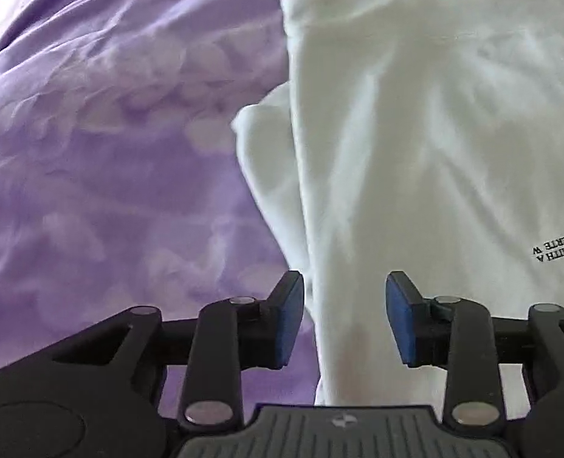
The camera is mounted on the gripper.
Question: I want to know how far point (329, 417) is from the camera.
Answer: about 6.3 centimetres

Question: Please determine whether point (268, 225) is closer to the camera than point (554, 358). Write 1 for yes and 0 for no.
Answer: 0

Question: Estimate the real-world distance between point (439, 150) and point (329, 417).
Answer: about 22.2 centimetres

Question: From this vantage point, how far off is point (499, 205)?
Answer: about 23.3 centimetres

Question: From the camera, how far is point (439, 150)?
Answer: about 25.3 centimetres

Question: Distance of point (84, 285) from camera < 60 centimetres? Write 1 for yes and 0 for no.
Answer: 1

Question: From point (554, 358), how far is point (499, 205)?
Answer: about 18.2 centimetres

Question: What's the distance from my viewpoint to point (158, 139)?
Answer: about 27.9 centimetres

